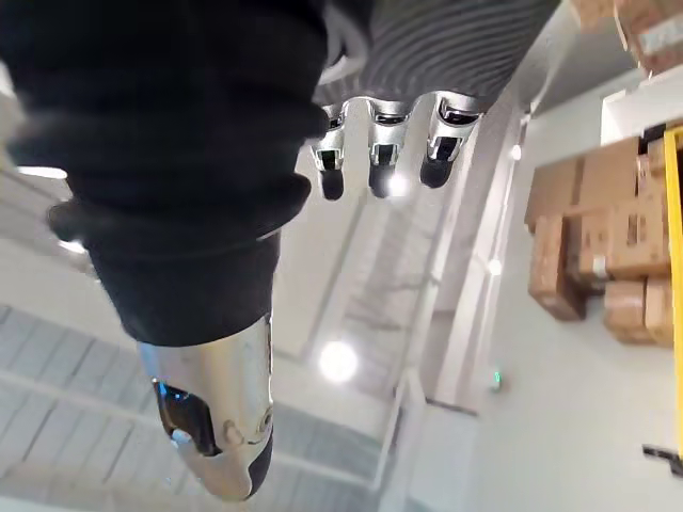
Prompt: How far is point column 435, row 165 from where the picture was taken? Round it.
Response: 6 inches

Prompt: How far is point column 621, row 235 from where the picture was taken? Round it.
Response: 47 inches

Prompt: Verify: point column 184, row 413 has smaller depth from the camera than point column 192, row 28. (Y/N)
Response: N

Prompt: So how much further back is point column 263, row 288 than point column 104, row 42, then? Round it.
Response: 1 inch

